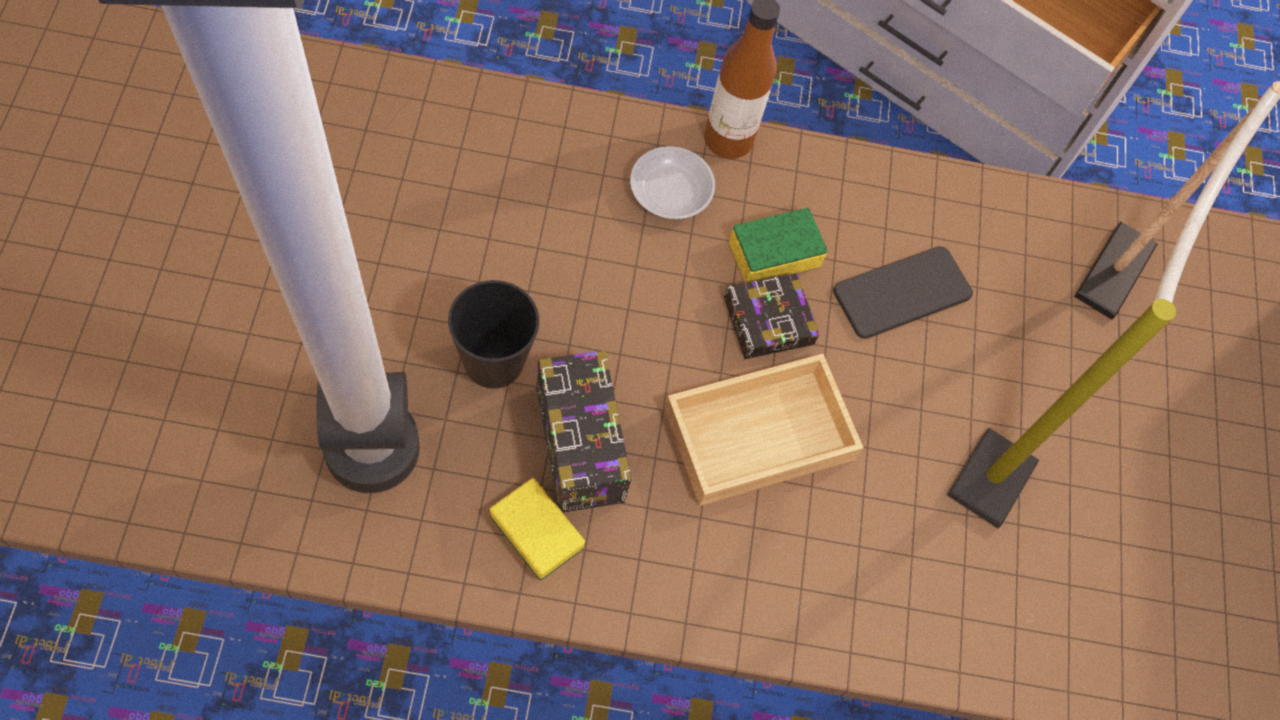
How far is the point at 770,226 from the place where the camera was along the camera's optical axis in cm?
145.1

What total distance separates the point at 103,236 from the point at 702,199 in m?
0.660

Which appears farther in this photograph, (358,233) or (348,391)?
(358,233)

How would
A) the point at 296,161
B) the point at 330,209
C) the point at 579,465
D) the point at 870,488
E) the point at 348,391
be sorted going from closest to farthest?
the point at 296,161
the point at 330,209
the point at 348,391
the point at 579,465
the point at 870,488

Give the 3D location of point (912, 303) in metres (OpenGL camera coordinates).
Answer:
(0.307, 0.064, -1.460)

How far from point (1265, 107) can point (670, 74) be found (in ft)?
5.209

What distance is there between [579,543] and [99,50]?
32.02 inches

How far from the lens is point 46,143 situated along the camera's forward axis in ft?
4.731

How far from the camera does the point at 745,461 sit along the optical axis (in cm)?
136.3

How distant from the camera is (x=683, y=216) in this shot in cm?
146.4

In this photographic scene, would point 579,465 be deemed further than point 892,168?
No

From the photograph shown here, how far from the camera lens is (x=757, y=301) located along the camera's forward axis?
1419mm

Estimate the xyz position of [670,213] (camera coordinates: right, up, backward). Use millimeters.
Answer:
(35, 167, -1479)

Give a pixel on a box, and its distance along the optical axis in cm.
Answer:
(582, 431), 128.2 cm

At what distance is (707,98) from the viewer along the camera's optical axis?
2.645 metres

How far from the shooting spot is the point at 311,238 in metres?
0.788

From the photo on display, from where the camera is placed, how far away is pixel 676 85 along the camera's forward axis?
8.696 ft

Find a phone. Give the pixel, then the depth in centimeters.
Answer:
(902, 292), 146.5 centimeters

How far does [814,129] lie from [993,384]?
130.3cm
